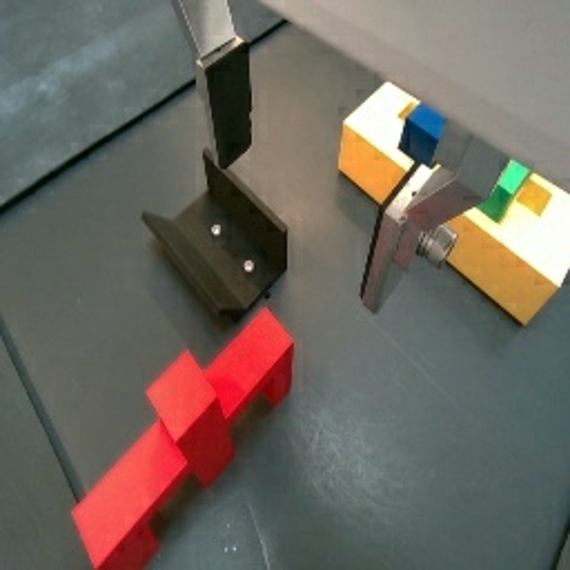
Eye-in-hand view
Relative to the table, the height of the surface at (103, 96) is 0.030 m.
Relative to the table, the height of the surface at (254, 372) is 0.067 m.
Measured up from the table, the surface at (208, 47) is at 0.216 m.
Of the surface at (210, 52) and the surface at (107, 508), the surface at (107, 508) is lower.
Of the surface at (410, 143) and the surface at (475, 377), the surface at (410, 143) is higher.
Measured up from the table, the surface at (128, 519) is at 0.067 m.
